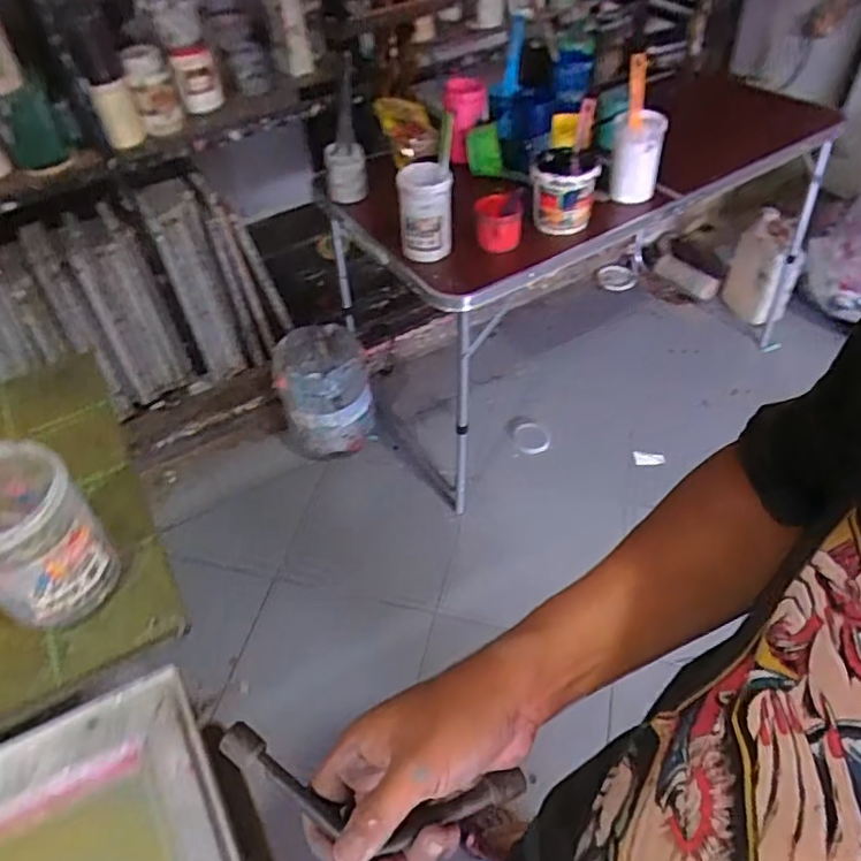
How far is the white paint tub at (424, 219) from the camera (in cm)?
124.2
